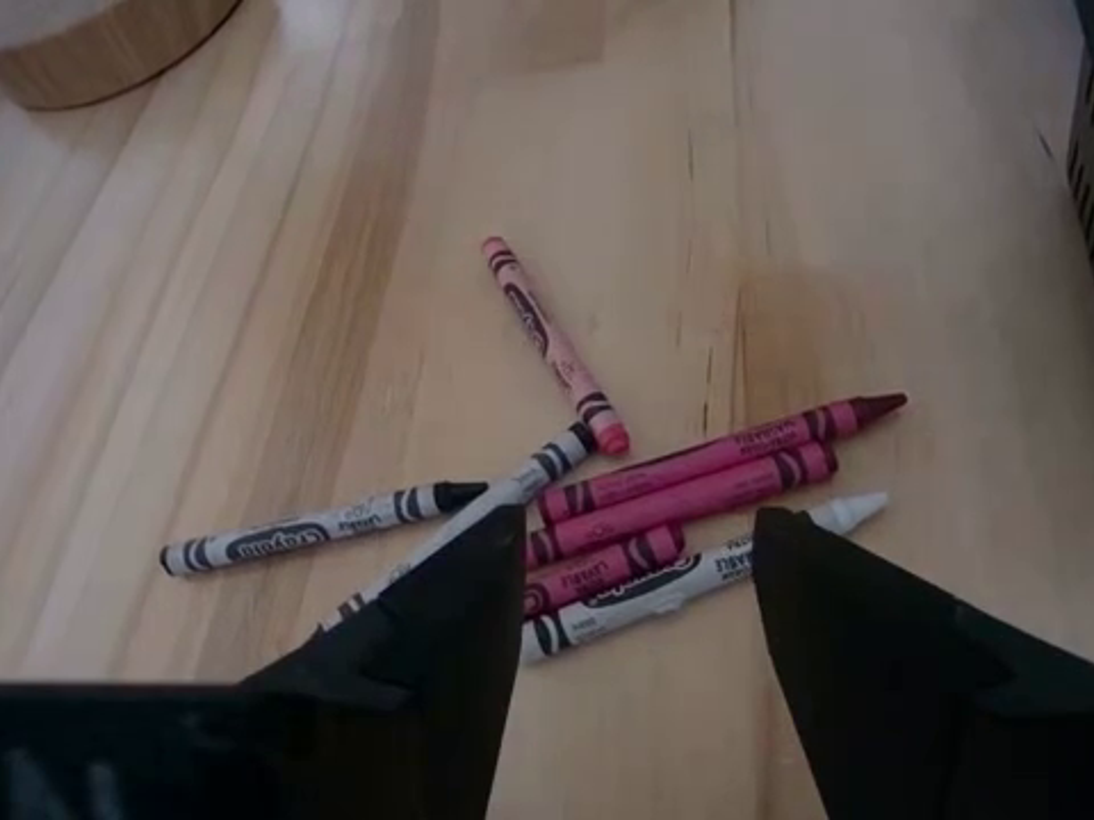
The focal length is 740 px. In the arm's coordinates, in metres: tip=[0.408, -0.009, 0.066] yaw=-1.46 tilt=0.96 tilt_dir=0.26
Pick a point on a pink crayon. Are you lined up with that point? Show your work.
Pink crayon: pixel (591, 406)
Where the gripper would land if lowered straight down: (689, 665)
Offset right in the picture: about -0.019 m
Offset up in the picture: about 0.064 m
Picture right, in the arm's axes = (cos(yaw), sin(yaw)) = (cos(-1.46), sin(-1.46)) = (0.111, -0.994)
Picture up, in the arm's axes = (-sin(yaw), cos(yaw)) = (0.994, 0.111)
Move = offset right * picture right + offset up * picture up = -0.019 * (0.111, -0.994) + 0.064 * (0.994, 0.111) = (0.062, 0.026) m
Target = tip + move = (0.408, -0.009) + (0.062, 0.026) = (0.470, 0.017) m
Length of the move = sqrt(0.062^2 + 0.026^2) = 0.067 m
Lined up (within 0.02 m)? 0.067 >= 0.02, so no
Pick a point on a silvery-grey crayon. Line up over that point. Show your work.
Silvery-grey crayon: pixel (399, 509)
Where the gripper would land if lowered straight down: (689, 665)
Offset right in the picture: about -0.070 m
Offset up in the picture: about 0.042 m
Picture right, in the arm's axes = (cos(yaw), sin(yaw)) = (cos(-1.46), sin(-1.46)) = (0.111, -0.994)
Picture up, in the arm's axes = (-sin(yaw), cos(yaw)) = (0.994, 0.111)
Move = offset right * picture right + offset up * picture up = -0.070 * (0.111, -0.994) + 0.042 * (0.994, 0.111) = (0.034, 0.074) m
Target = tip + move = (0.408, -0.009) + (0.034, 0.074) = (0.442, 0.065) m
Length of the move = sqrt(0.034^2 + 0.074^2) = 0.081 m
Lined up to begin with (within 0.02 m)? 0.081 >= 0.02, so no
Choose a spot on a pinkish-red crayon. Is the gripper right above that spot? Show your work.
Pinkish-red crayon: pixel (830, 422)
Where the gripper would land if lowered straight down: (689, 665)
Offset right in the picture: about 0.039 m
Offset up in the picture: about 0.051 m
Picture right, in the arm's axes = (cos(yaw), sin(yaw)) = (cos(-1.46), sin(-1.46)) = (0.111, -0.994)
Picture up, in the arm's axes = (-sin(yaw), cos(yaw)) = (0.994, 0.111)
Move = offset right * picture right + offset up * picture up = 0.039 * (0.111, -0.994) + 0.051 * (0.994, 0.111) = (0.055, -0.033) m
Target = tip + move = (0.408, -0.009) + (0.055, -0.033) = (0.463, -0.042) m
Length of the move = sqrt(0.055^2 + (-0.033)^2) = 0.064 m
Lined up (within 0.02 m)? 0.064 >= 0.02, so no
